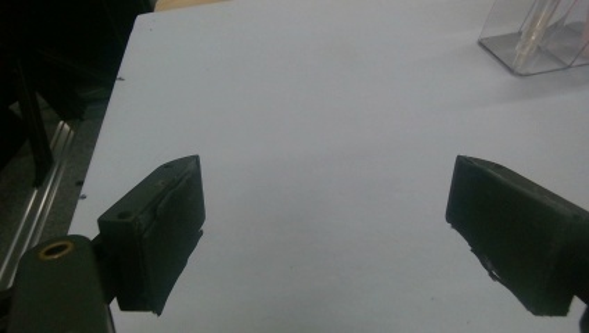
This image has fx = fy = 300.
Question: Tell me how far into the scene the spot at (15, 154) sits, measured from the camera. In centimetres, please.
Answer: The spot at (15, 154) sits about 109 centimetres away.

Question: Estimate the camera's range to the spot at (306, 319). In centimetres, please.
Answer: It's 14 centimetres away.

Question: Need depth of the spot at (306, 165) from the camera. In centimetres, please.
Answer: 19 centimetres or so.

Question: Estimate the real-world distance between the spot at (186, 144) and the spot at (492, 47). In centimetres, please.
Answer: Close to 27 centimetres.

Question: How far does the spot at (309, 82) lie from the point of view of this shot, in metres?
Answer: It's 0.25 metres away.

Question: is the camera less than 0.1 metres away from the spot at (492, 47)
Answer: nope

